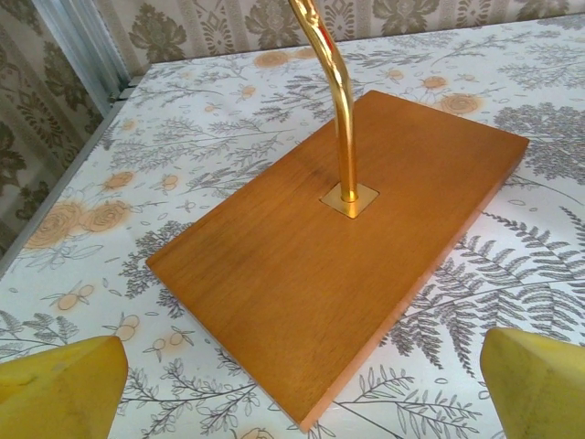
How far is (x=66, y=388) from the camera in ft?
0.239

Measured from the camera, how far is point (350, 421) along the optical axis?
148 mm

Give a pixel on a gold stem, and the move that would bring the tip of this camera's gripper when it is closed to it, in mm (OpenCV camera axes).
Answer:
(334, 92), offset (16, -92, 67)

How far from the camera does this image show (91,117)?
1.437 feet

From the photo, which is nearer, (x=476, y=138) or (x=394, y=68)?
(x=476, y=138)

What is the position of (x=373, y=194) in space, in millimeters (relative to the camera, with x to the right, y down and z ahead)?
(45, -15, 207)

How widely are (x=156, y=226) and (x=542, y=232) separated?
9.26 inches

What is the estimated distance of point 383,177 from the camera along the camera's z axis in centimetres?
21.5

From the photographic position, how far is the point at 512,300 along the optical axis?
171mm

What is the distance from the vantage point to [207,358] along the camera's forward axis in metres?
0.174

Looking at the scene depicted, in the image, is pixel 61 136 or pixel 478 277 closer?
pixel 478 277

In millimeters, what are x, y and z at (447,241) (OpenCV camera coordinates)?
(77, 11, 179)

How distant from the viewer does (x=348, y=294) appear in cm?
16.7

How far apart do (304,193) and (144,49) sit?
35.0 centimetres

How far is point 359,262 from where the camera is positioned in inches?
6.98

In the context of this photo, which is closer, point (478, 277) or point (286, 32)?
point (478, 277)

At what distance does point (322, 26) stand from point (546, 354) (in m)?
0.138

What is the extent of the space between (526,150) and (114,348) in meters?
0.263
